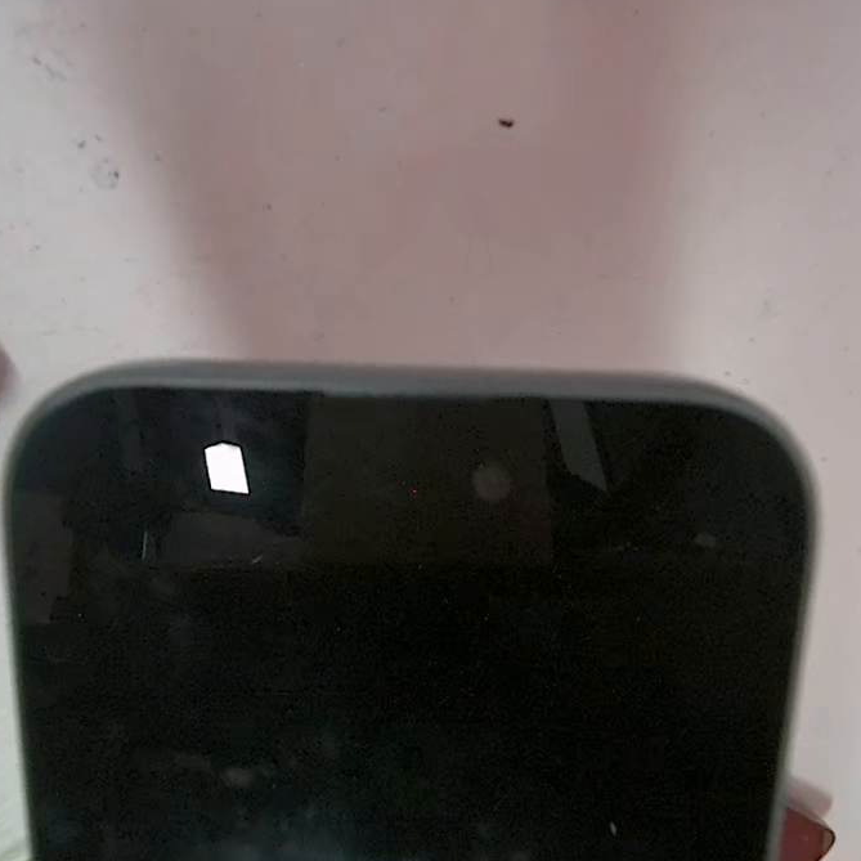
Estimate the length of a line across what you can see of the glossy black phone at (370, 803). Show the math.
Physical span ≈ 7.1 cm
Edge pixels: (26, 803), (774, 803)
Apparent span = 774 - 26 = 748 px
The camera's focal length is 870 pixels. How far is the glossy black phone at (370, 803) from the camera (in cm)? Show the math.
Distance from the camera = focal length · physical span / apparent span = 870 · 7.1 / 748 = 8.3 cm
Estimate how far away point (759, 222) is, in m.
0.188
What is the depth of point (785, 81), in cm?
17.2
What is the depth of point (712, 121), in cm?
17.0
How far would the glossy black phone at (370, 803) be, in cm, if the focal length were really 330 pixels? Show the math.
Distance from the camera = focal length · physical span / apparent span = 330 · 7.1 / 748 = 3.1 cm
